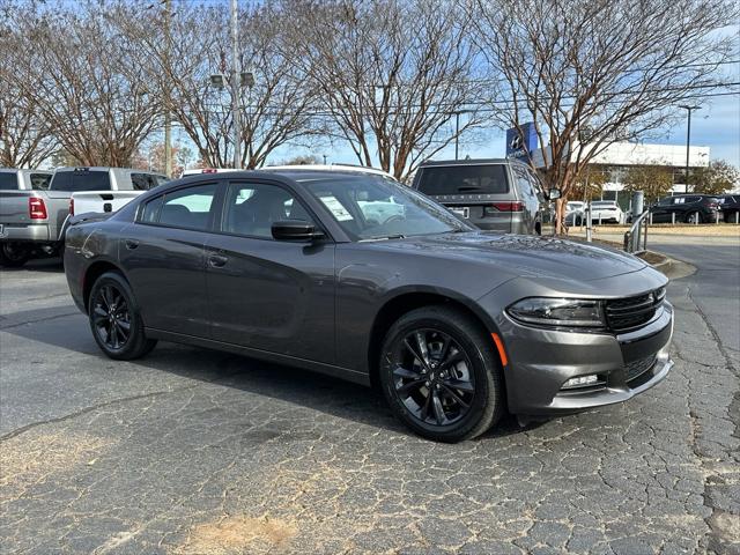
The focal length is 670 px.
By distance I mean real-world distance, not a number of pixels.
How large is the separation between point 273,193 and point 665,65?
45.5 feet

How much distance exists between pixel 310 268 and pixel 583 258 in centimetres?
166

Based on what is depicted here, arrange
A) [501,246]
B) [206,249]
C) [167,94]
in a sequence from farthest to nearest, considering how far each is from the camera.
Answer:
[167,94]
[206,249]
[501,246]

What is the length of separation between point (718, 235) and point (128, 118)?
779 inches

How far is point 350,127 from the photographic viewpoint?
19.8 m

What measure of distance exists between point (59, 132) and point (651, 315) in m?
23.4

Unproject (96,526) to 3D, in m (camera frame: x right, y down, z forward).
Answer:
(-1.20, 1.10, 2.94)

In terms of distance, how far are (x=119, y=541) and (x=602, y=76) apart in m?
15.3

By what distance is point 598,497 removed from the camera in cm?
316

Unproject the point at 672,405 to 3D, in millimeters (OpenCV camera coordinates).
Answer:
(2027, 857, 4480)

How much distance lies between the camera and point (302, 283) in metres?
4.28

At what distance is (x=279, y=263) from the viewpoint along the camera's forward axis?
4.41 m

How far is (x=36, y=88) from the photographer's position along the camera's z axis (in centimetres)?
2197

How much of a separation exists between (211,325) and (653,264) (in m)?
9.71

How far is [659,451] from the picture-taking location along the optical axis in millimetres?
3689

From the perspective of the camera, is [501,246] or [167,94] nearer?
[501,246]

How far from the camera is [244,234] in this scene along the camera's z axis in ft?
15.5

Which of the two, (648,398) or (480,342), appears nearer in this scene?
(480,342)

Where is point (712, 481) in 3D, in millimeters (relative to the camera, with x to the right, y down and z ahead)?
(1702, 1013, 3318)

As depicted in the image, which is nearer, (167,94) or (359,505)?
(359,505)

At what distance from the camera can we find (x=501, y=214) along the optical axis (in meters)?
9.22

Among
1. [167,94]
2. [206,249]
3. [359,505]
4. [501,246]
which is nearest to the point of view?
[359,505]

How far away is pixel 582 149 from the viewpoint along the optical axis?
57.5 feet
